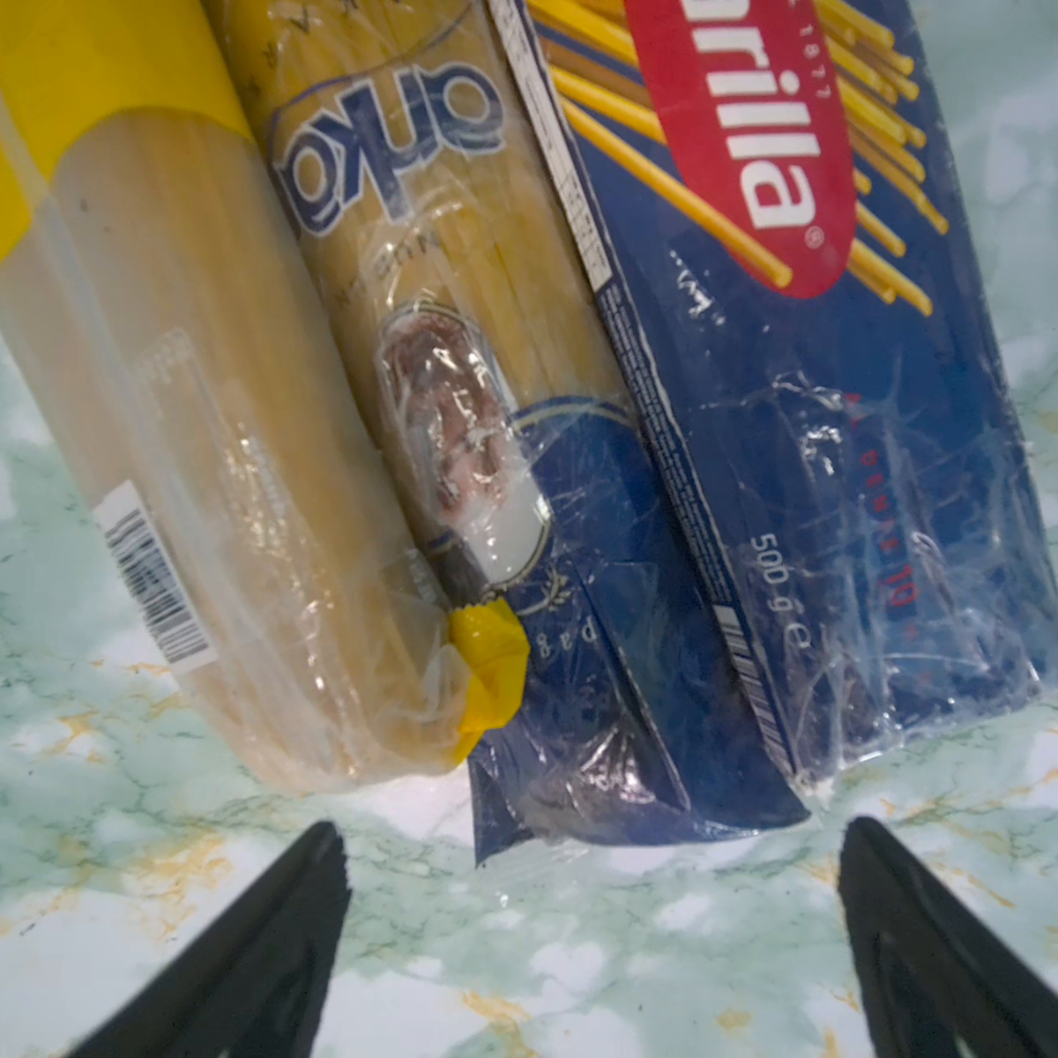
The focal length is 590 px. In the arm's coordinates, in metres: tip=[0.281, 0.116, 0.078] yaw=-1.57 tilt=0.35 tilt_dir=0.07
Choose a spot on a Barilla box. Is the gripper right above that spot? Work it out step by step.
Barilla box: at (740, 126)
Where the gripper would land: (588, 760)
Error right in the picture ≈ 0.027 m
Error up in the picture ≈ 0.111 m
Picture right, in the arm's axes = (cos(yaw), sin(yaw)) = (cos(-1.57), sin(-1.57)) = (0.001, -1.000)
Picture up, in the arm's axes = (-sin(yaw), cos(yaw)) = (1.000, 0.001)
Move = error right × picture right + error up × picture up = 0.027 × (0.001, -1.000) + 0.111 × (1.000, 0.001) = (0.111, -0.027) m
New position = tip + move = (0.281, 0.116) + (0.111, -0.027) = (0.392, 0.089) m
Length of the move = √(0.111² + (-0.027)²) = 0.114 m
Lined up (within 0.02 m)? 0.114 ≥ 0.02, so no
